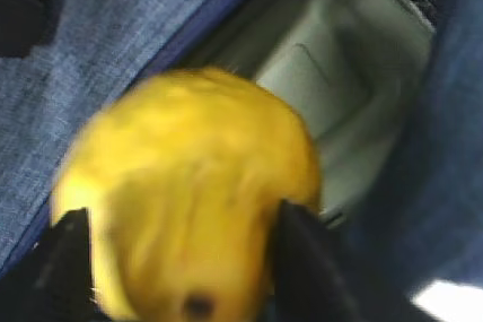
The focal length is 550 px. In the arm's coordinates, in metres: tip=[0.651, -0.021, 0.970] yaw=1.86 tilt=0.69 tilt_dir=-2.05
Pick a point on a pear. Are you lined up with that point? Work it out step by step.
Pear: pixel (190, 207)
Going straight down, the gripper lands at: (181, 246)
Offset right in the picture ≈ 0.008 m
Offset up in the picture ≈ 0.010 m
Picture right, in the arm's axes = (cos(yaw), sin(yaw)) = (cos(1.86), sin(1.86)) = (-0.285, 0.958)
Picture up, in the arm's axes = (-sin(yaw), cos(yaw)) = (-0.958, -0.285)
Move = offset right * picture right + offset up * picture up = 0.008 * (-0.285, 0.958) + 0.010 * (-0.958, -0.285) = (-0.012, 0.005) m
Goal = tip + move = (0.651, -0.021) + (-0.012, 0.005) = (0.639, -0.016) m
Length of the move = sqrt((-0.012)^2 + 0.005^2) = 0.013 m
Lined up (within 0.02 m)? 0.013 < 0.02, so yes
